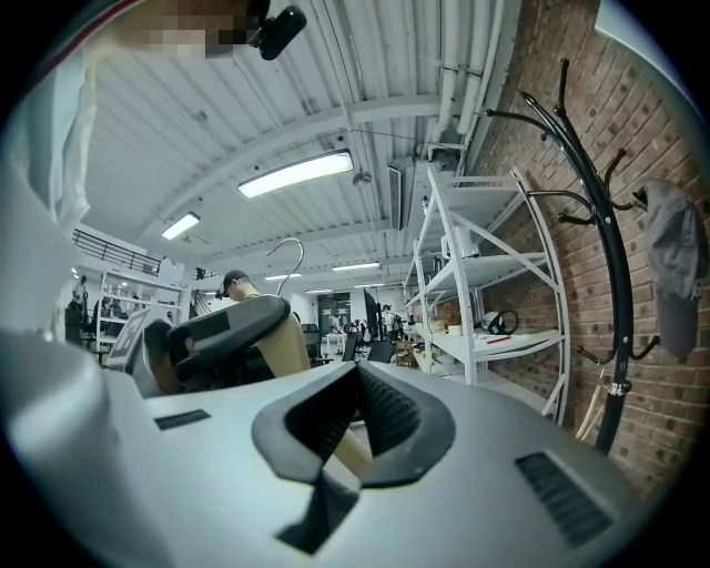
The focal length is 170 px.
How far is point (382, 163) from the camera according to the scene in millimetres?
1674

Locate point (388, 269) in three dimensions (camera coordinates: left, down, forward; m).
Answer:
(-0.758, -0.315, 4.025)

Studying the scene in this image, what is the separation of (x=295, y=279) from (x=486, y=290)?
4.24 metres

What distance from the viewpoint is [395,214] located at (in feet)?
7.50

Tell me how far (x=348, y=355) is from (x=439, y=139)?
8.123 feet

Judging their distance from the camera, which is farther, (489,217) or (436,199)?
(489,217)

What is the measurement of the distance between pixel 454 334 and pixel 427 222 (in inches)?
32.37

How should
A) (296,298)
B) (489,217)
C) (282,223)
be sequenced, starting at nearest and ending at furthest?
(489,217)
(282,223)
(296,298)

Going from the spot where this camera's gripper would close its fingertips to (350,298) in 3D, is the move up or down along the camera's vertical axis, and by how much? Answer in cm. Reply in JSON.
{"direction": "down", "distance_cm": 38.6}

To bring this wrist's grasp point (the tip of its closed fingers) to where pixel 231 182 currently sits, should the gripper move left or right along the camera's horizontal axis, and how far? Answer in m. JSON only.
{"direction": "left", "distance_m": 1.582}

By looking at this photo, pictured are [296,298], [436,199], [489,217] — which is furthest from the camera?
[296,298]

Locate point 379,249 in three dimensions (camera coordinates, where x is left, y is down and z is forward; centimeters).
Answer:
(-53.3, -78.9, 394.6)

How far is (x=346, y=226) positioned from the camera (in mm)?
2946

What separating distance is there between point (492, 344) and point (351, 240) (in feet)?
10.37

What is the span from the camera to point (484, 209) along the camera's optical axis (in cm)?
94.6

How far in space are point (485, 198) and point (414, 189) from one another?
1.00m

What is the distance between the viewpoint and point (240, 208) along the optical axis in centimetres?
213.8

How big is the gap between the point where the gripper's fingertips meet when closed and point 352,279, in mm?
4025

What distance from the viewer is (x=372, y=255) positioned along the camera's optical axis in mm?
4083

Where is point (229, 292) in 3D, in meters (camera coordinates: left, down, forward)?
(0.999, 0.081, 1.115)

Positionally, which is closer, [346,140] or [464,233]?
[464,233]

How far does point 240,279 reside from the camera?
1.13 m

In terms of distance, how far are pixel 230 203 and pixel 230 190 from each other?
0.32 meters

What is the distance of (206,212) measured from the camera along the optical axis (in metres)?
2.04

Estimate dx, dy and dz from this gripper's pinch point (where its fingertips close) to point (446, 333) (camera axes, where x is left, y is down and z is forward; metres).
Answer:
(-0.765, 0.387, 1.195)

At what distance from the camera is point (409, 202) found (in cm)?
201.4

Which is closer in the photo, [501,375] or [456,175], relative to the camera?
[501,375]
